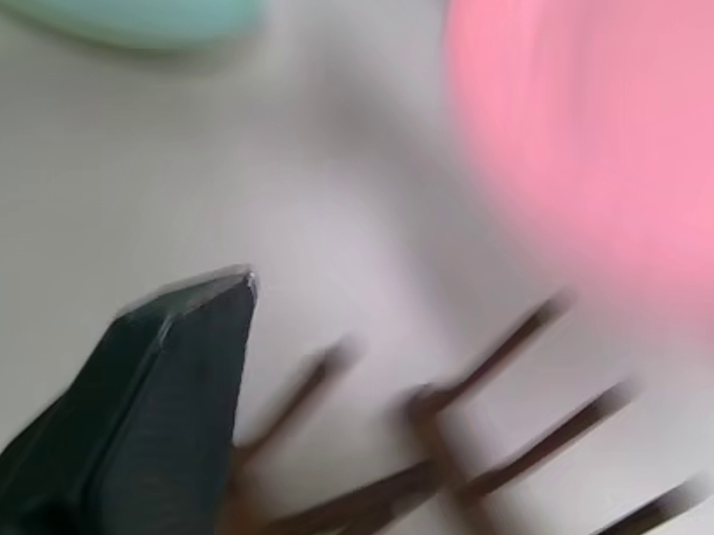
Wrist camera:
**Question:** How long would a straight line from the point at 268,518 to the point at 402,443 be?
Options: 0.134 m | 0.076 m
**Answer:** 0.076 m

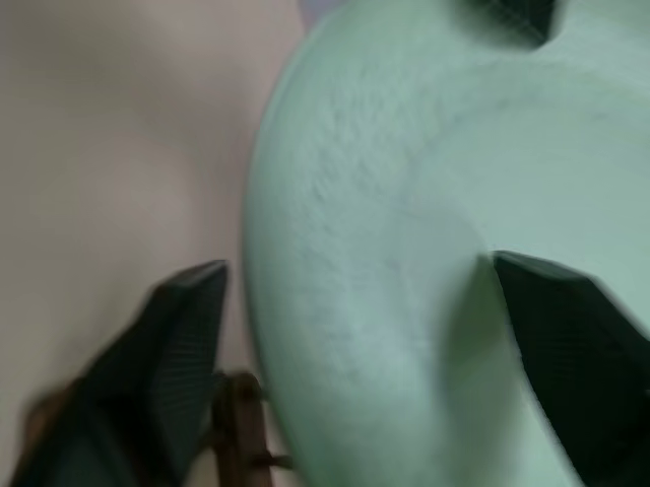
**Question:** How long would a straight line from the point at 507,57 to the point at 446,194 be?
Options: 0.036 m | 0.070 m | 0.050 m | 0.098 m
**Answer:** 0.050 m

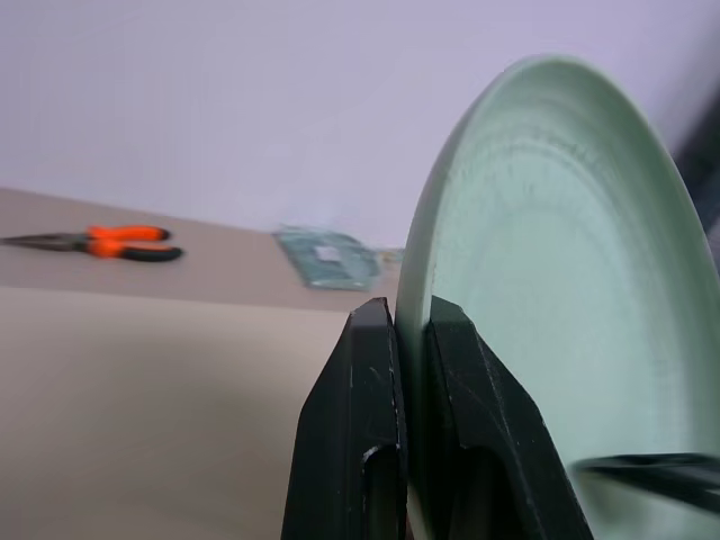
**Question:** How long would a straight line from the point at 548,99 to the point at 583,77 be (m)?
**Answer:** 0.017 m

